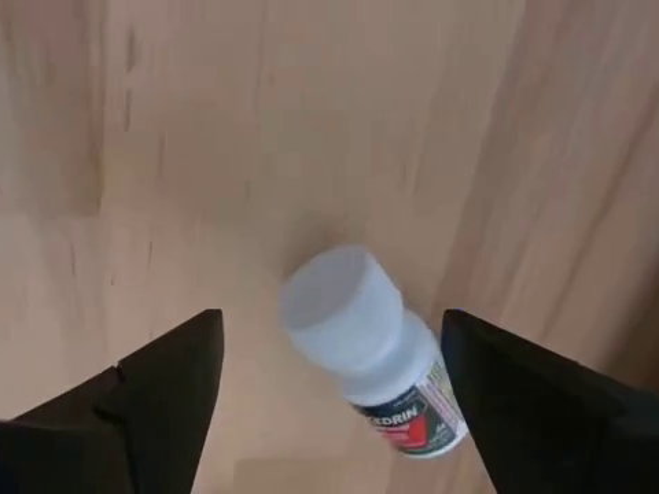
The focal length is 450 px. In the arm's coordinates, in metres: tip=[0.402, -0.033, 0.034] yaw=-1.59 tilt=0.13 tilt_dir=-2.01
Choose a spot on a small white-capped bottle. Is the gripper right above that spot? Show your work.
Small white-capped bottle: pixel (368, 347)
Where the gripper would land: (320, 283)
Error right in the image ≈ 0.011 m
Error up in the image ≈ -0.015 m
Image right, in the arm's axes = (cos(yaw), sin(yaw)) = (cos(-1.59), sin(-1.59)) = (-0.019, -1.000)
Image up, in the arm's axes = (-sin(yaw), cos(yaw)) = (1.000, -0.019)
Move = error right × image right + error up × image up = 0.011 × (-0.019, -1.000) + (-0.015) × (1.000, -0.019) = (-0.015, -0.011) m
Goal = tip + move = (0.402, -0.033) + (-0.015, -0.011) = (0.387, -0.044) m
Distance to move = √((-0.015)² + (-0.011)²) = 0.019 m
Lined up (within 0.02 m)? 0.019 < 0.02, so yes
